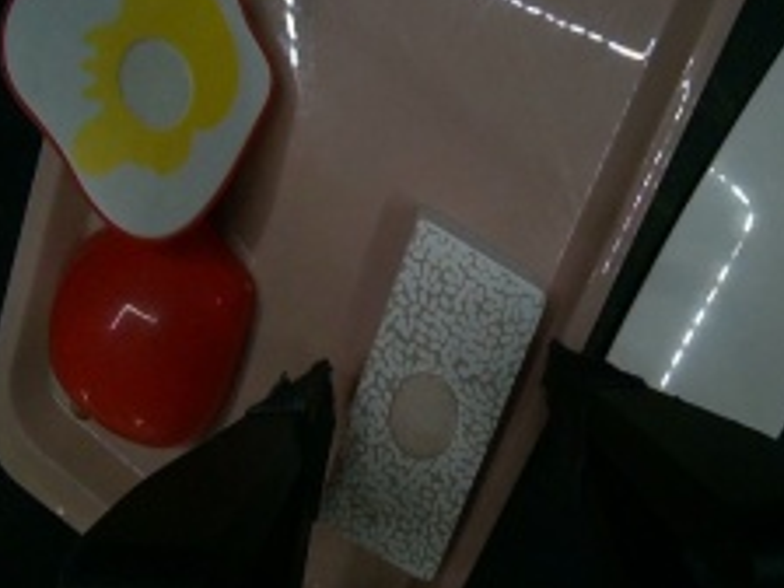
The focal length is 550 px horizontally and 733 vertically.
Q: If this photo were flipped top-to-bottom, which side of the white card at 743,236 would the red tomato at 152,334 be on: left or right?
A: left
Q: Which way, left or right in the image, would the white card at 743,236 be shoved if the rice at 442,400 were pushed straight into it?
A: right
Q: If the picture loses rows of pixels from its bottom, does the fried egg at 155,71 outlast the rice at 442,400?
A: yes
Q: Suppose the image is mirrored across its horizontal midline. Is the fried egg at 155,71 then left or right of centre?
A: left
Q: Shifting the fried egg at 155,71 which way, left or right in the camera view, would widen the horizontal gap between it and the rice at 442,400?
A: left
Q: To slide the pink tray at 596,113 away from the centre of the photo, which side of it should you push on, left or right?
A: left
